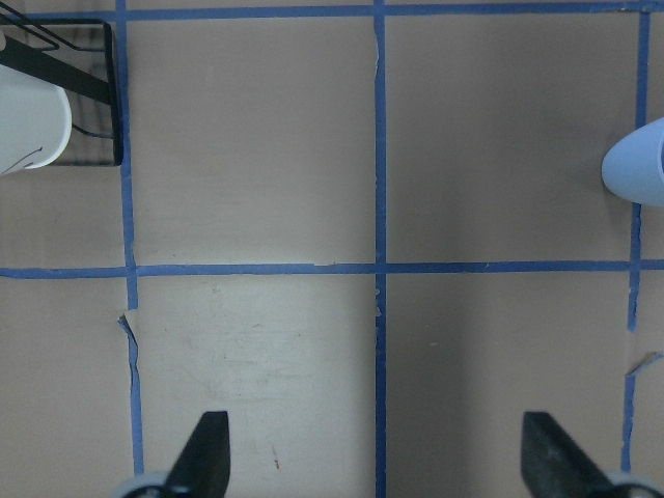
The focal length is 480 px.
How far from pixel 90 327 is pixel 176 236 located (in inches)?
4.90

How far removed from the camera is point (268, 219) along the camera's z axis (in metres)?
0.459

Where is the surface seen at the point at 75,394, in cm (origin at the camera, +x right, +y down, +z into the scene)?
(-25.6, 14.2, 47.5)

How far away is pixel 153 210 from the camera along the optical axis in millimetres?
460

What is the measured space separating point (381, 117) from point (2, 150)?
302 mm

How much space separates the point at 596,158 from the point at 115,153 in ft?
1.475

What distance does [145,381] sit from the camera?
47.2cm

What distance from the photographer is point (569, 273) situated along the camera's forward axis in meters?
0.458

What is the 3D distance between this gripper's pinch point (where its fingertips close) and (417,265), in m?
0.310

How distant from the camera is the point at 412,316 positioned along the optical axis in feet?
1.520

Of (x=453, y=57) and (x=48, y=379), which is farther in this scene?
(x=48, y=379)

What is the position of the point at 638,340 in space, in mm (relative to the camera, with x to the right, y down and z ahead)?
(292, 86, 462)

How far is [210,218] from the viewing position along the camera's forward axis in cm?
46.0

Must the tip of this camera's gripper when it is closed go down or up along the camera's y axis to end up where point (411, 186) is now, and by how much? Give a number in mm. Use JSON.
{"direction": "up", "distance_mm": 119}

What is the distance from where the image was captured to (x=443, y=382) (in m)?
0.468

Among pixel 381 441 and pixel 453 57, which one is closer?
pixel 453 57

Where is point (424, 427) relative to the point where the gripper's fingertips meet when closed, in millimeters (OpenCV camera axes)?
(76, 116, 311)

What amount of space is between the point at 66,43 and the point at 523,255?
0.463 meters

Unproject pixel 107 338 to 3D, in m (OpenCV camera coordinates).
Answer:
(-0.222, 0.086, 0.470)

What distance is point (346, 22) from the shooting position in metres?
0.444

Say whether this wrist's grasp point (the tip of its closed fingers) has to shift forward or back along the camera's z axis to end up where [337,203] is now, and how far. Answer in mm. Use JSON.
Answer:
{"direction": "forward", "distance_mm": 296}

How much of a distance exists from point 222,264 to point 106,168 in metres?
0.142

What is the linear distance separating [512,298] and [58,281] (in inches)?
17.24

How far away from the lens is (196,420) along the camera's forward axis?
47.5 centimetres
